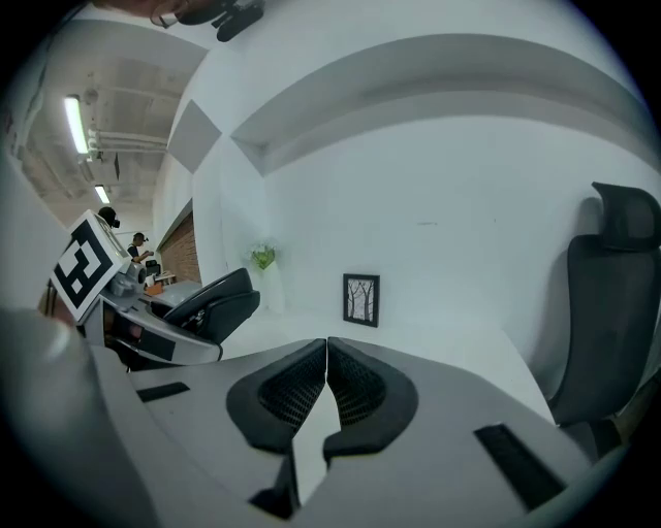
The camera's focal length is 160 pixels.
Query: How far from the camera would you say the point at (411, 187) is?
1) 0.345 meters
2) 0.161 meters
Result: 1
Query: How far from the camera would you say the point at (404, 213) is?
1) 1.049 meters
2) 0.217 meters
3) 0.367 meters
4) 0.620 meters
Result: 3
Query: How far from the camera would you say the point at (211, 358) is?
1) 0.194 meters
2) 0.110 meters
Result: 2
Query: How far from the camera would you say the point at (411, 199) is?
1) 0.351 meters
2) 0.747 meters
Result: 1
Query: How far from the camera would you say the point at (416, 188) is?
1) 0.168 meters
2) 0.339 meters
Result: 2
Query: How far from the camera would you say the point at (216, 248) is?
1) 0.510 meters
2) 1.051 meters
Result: 1
